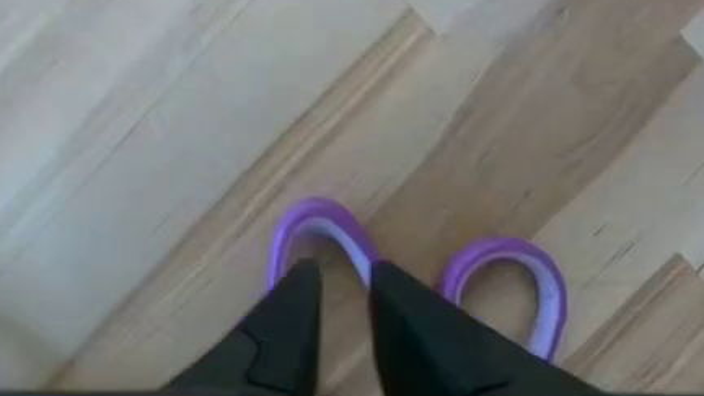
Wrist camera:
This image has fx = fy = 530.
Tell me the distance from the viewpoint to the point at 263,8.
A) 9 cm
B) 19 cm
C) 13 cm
C) 13 cm
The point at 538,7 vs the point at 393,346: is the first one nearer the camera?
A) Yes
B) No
B) No
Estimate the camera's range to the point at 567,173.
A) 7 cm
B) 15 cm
B) 15 cm
